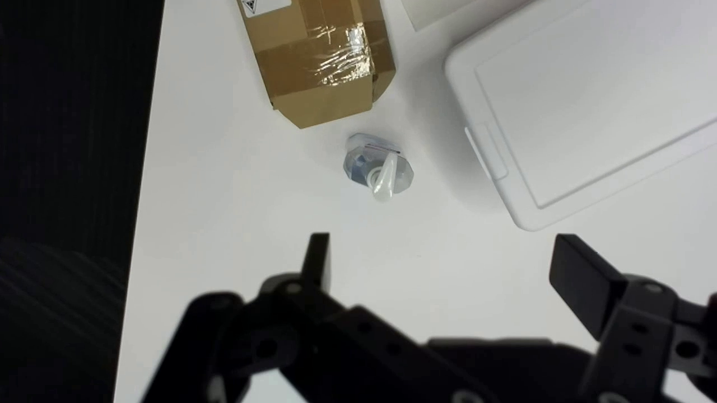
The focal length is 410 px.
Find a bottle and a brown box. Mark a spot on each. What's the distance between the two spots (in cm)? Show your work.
Bottle: at (377, 167), depth ≈ 40.4 cm
Brown box: at (320, 38), depth ≈ 42.3 cm
Offset across the image ≈ 14.6 cm
Depth offset = 42.3 - 40.4 = 1.9 cm
Total distance = √(offset across the image² + depth offset²) = √(14.6² + 1.9²) = 14.7 cm
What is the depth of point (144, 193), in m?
0.513
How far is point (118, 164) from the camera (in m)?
1.289
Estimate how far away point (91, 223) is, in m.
1.348
